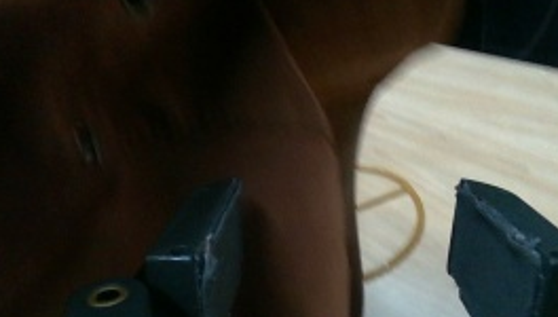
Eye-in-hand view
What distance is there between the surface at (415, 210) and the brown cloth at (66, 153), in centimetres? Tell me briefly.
Around 33.2 cm, point to point.

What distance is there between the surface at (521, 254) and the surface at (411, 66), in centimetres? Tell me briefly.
Around 61.6 cm, point to point.

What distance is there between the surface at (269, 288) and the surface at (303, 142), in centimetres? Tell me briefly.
Around 4.5 cm, point to point.

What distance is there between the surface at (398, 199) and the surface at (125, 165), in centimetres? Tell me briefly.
Around 33.0 cm, point to point.

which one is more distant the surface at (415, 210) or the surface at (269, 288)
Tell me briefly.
Farther: the surface at (415, 210)

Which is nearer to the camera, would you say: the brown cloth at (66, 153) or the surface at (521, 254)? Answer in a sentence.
The surface at (521, 254) sits closer.

